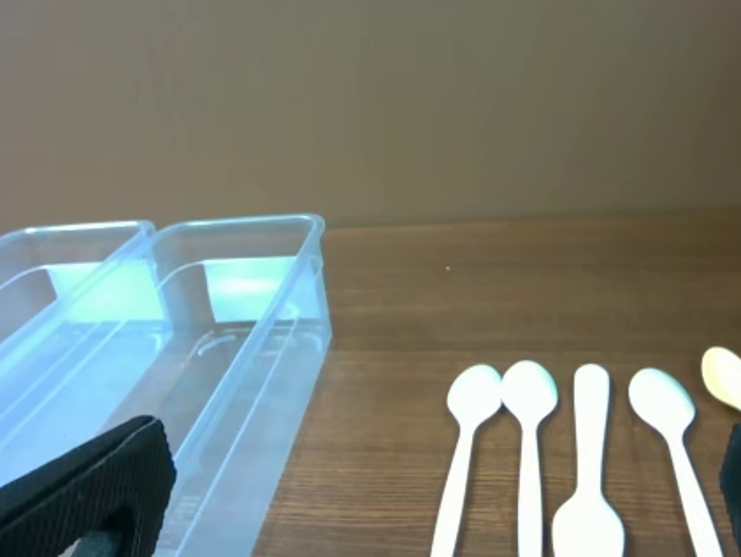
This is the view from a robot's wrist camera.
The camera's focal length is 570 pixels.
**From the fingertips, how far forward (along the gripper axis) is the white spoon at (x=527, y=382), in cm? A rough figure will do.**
It's 24 cm.

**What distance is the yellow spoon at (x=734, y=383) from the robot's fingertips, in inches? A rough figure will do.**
It measures 13 in.

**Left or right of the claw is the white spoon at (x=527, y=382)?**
From what I can see, right.

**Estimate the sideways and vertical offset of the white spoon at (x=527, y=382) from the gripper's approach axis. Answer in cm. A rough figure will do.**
To center the white spoon at (x=527, y=382) on the tool axis, the gripper moves 5 cm to the right and 18 cm down.

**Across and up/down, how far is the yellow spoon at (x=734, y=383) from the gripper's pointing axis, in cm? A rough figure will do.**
It's 18 cm to the right and 16 cm down in the gripper's frame.

